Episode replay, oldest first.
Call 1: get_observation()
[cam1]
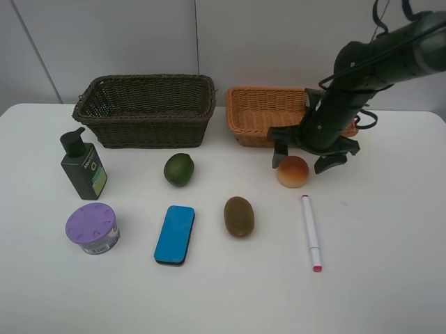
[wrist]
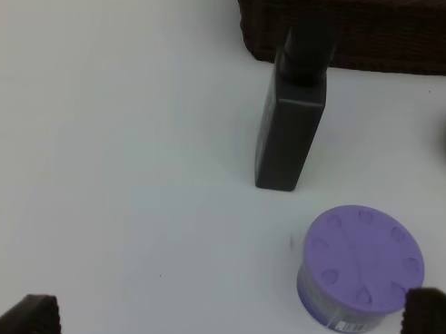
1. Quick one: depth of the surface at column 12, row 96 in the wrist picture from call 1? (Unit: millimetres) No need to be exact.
480 mm
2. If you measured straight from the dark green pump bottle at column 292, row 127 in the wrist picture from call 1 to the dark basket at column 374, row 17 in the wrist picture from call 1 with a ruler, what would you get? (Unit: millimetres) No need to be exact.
155 mm
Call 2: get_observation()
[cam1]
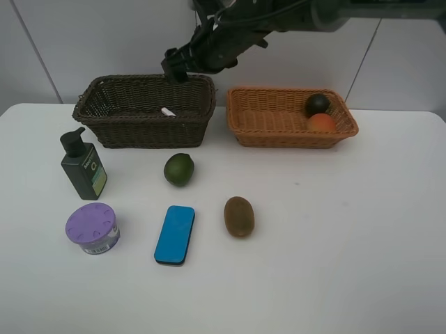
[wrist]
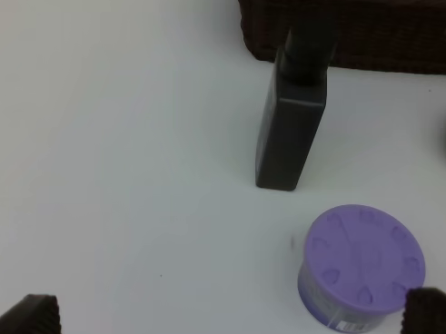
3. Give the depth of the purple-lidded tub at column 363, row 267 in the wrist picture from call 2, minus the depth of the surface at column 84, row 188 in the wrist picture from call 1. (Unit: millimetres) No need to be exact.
-82 mm
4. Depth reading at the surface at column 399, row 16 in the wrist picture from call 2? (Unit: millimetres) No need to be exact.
464 mm
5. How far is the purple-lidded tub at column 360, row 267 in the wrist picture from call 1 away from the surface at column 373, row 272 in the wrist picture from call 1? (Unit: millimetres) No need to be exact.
8 mm
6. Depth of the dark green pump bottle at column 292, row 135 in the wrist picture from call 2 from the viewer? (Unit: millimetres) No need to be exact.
382 mm
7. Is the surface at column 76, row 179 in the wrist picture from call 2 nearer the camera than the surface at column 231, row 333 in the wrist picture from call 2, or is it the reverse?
the surface at column 231, row 333 in the wrist picture from call 2
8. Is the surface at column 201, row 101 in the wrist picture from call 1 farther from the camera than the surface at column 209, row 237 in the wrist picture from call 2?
yes
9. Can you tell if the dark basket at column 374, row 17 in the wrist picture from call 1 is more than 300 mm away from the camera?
yes
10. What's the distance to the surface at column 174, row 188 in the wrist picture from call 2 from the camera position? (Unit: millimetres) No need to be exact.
436 mm
